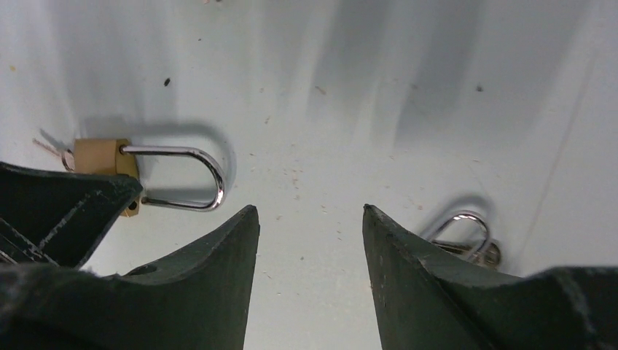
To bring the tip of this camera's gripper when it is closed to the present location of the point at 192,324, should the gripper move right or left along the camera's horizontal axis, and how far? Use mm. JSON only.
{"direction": "left", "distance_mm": 25}

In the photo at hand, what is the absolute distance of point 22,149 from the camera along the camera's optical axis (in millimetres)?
271

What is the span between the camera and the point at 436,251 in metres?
0.09

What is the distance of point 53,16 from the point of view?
0.22 m

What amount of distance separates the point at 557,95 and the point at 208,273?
0.16 metres

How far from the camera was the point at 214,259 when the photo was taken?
0.275 ft

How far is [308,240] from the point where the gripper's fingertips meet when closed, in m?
0.06

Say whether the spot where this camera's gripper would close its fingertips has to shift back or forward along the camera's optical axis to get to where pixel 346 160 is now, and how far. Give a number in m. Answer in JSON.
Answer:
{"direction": "forward", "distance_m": 0.029}

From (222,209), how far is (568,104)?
7.89 inches

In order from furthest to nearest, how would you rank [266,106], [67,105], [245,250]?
[67,105], [266,106], [245,250]

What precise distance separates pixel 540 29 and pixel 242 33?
0.15 meters

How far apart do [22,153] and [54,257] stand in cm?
16.8

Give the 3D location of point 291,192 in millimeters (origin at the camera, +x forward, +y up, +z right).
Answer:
(195, -10, -12)

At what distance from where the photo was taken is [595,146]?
140 mm

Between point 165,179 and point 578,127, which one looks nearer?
point 578,127

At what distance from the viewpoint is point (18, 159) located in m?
0.28

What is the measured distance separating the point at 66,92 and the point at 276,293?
218 millimetres

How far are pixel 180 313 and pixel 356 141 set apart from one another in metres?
0.13

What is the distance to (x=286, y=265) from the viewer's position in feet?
0.69

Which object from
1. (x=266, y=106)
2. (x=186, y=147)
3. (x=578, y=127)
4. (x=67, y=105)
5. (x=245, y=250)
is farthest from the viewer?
(x=67, y=105)

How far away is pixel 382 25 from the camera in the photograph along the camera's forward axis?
15.6cm

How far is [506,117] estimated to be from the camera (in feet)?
0.49

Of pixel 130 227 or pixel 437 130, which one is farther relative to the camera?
pixel 130 227

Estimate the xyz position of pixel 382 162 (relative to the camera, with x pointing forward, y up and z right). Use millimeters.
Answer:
(172, 8, 39)

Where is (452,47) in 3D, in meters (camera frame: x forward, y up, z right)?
(0.148, 0.062, 0.067)

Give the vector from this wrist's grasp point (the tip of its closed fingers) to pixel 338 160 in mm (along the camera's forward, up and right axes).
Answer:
(31, 26, 16)

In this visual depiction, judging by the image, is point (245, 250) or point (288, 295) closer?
point (245, 250)
